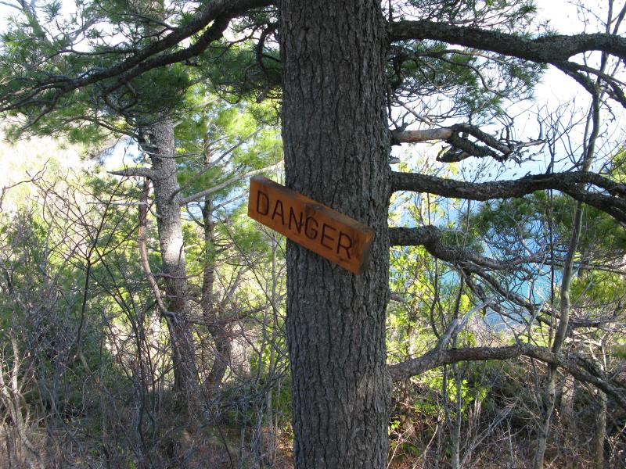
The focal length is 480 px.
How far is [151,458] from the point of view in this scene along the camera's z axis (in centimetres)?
226

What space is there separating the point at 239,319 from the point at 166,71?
2.41 metres

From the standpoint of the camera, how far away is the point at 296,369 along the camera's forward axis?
168cm

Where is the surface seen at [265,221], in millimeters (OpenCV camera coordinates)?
(-158, -43, 1601)

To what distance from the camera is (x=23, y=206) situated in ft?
20.5

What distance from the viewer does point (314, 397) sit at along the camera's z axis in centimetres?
165

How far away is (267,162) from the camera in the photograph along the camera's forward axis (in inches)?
331

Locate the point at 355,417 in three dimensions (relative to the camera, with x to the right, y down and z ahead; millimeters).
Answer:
(146, 628, 1638)

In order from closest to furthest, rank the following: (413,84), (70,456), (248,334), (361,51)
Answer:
(361,51)
(70,456)
(413,84)
(248,334)

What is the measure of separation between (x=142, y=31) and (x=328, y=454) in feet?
9.50

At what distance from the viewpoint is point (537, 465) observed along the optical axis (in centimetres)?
265

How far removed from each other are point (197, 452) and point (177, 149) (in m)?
6.20

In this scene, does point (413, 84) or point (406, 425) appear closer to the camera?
point (413, 84)

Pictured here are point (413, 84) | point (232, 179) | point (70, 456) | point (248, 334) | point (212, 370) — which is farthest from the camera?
point (232, 179)

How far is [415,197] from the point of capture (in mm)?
4008

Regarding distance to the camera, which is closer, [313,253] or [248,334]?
[313,253]

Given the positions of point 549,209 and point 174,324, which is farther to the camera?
point 174,324

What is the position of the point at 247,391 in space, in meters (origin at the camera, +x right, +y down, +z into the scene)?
(-0.54, 1.29, 3.94)

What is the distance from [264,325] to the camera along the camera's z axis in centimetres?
413

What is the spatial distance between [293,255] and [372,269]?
27 cm

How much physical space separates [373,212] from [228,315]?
415cm

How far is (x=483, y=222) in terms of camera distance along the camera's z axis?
471 cm

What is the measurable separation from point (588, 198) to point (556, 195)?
121 inches
